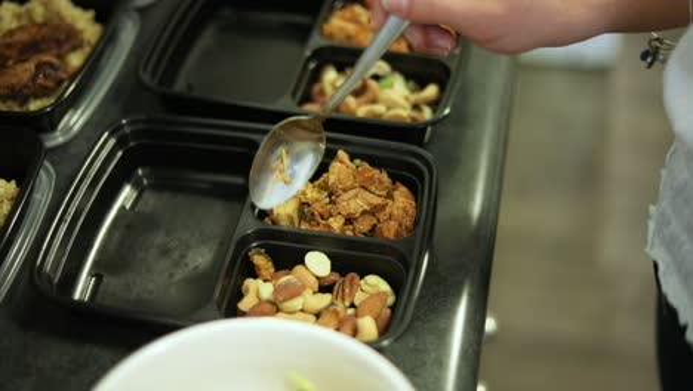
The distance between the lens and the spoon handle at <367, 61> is 63.2 cm.
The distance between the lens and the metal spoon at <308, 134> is 67.8 cm.
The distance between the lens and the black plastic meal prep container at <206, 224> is 68.2 cm.
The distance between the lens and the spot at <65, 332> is 60.9 cm.
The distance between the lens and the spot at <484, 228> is 64.8 cm.
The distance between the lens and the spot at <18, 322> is 61.5 cm.
